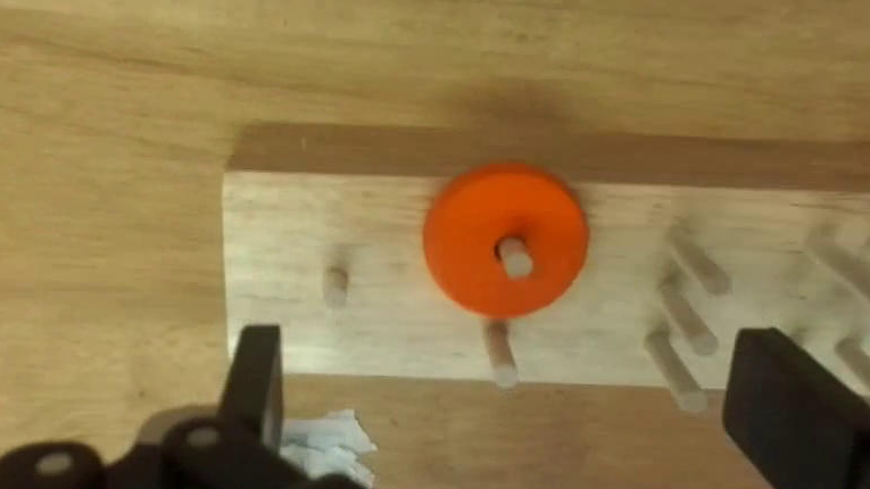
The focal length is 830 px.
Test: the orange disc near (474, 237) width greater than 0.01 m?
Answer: yes
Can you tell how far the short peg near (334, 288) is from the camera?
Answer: The depth of the short peg near (334, 288) is 0.201 m.
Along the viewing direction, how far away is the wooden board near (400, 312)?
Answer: The camera is separated from the wooden board near (400, 312) by 0.208 m.
